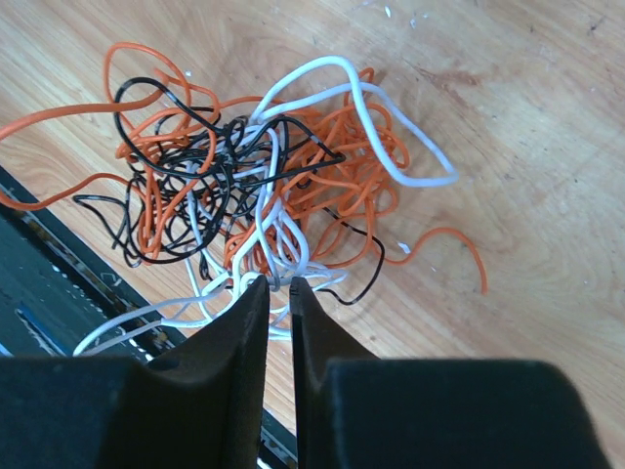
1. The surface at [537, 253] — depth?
Somewhere near 168mm.
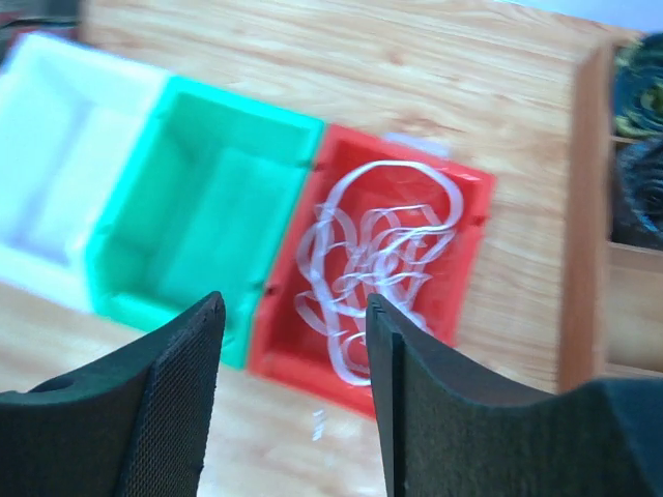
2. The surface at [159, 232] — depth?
Somewhere near 355mm.
